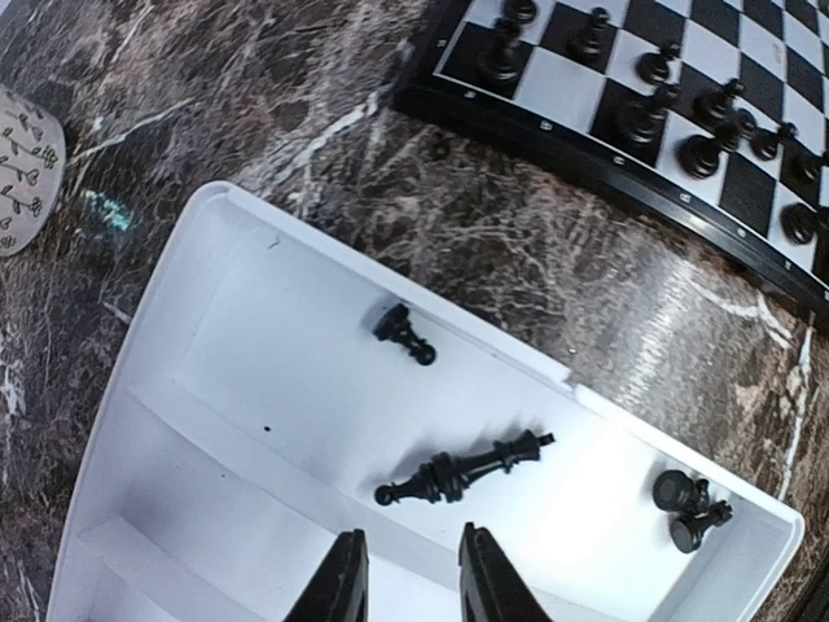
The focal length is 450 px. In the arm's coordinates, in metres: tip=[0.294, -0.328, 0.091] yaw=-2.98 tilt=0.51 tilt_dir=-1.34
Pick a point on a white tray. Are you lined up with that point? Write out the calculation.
White tray: at (205, 515)
Going straight down, the gripper lands at: (419, 479)
Gap right in the image ≈ -0.094 m
Gap up in the image ≈ -0.025 m
Image right, in the arm's axes = (cos(yaw), sin(yaw)) = (cos(-2.98), sin(-2.98)) = (-0.987, -0.161)
Image up, in the arm's axes = (-sin(yaw), cos(yaw)) = (0.161, -0.987)
Move = gap right × image right + gap up × image up = -0.094 × (-0.987, -0.161) + (-0.025) × (0.161, -0.987) = (0.089, 0.040) m
Goal = tip + move = (0.294, -0.328) + (0.089, 0.040) = (0.383, -0.288) m
Length of the move = √(0.089² + 0.040²) = 0.098 m
Lined up (within 0.02 m)? 0.098 ≥ 0.02, so no
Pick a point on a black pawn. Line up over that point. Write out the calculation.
Black pawn: at (393, 329)
Going straight down, the gripper lands at: (419, 479)
Gap right in the image ≈ -0.008 m
Gap up in the image ≈ 0.054 m
Image right, in the arm's axes = (cos(yaw), sin(yaw)) = (cos(-2.98), sin(-2.98)) = (-0.987, -0.161)
Image up, in the arm's axes = (-sin(yaw), cos(yaw)) = (0.161, -0.987)
Move = gap right × image right + gap up × image up = -0.008 × (-0.987, -0.161) + 0.054 × (0.161, -0.987) = (0.017, -0.052) m
Goal = tip + move = (0.294, -0.328) + (0.017, -0.052) = (0.311, -0.380) m
Length of the move = √(0.017² + (-0.052)²) = 0.055 m
Lined up already (within 0.02 m)? 0.055 ≥ 0.02, so no
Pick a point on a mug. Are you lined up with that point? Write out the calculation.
Mug: at (33, 145)
Going straight down, the gripper lands at: (419, 479)
Gap right in the image ≈ -0.183 m
Gap up in the image ≈ 0.144 m
Image right, in the arm's axes = (cos(yaw), sin(yaw)) = (cos(-2.98), sin(-2.98)) = (-0.987, -0.161)
Image up, in the arm's axes = (-sin(yaw), cos(yaw)) = (0.161, -0.987)
Move = gap right × image right + gap up × image up = -0.183 × (-0.987, -0.161) + 0.144 × (0.161, -0.987) = (0.204, -0.113) m
Goal = tip + move = (0.294, -0.328) + (0.204, -0.113) = (0.498, -0.441) m
Length of the move = √(0.204² + (-0.113)²) = 0.233 m
Lined up (within 0.02 m)? 0.233 ≥ 0.02, so no
